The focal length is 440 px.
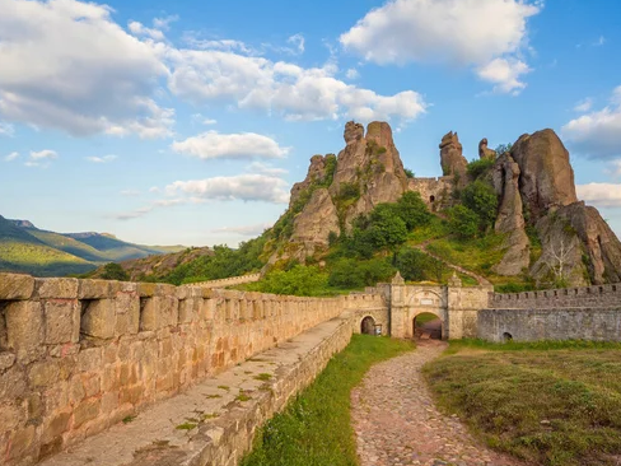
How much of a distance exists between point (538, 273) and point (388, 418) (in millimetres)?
42724

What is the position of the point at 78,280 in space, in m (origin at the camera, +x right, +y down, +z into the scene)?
(-1.98, 0.41, 3.73)

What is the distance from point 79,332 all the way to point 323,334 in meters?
14.0

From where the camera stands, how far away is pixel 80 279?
3.68m

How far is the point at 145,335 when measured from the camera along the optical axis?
16.1 feet

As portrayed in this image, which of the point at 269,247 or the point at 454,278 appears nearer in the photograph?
the point at 454,278

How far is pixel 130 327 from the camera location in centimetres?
464

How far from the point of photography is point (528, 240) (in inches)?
2099

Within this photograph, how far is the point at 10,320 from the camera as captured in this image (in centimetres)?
316

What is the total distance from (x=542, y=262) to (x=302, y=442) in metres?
48.5

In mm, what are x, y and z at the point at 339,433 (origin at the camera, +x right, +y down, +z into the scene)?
(547, 3824, 8392)

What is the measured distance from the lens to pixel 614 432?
23.7 ft

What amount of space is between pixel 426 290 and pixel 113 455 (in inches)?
1588

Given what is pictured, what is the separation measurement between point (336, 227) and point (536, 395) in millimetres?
63115

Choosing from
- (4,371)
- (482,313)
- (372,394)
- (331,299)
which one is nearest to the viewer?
(4,371)

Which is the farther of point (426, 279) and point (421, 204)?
point (421, 204)

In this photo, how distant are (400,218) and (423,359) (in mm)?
44871

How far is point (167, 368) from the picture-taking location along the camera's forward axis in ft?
17.9

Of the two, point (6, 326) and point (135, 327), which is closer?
point (6, 326)

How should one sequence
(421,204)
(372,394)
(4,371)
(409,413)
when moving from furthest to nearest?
1. (421,204)
2. (372,394)
3. (409,413)
4. (4,371)

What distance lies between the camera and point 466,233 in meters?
62.5

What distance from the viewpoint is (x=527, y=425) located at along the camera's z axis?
8437 mm

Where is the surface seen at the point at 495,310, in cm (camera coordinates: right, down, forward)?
(1410, 587, 3373)
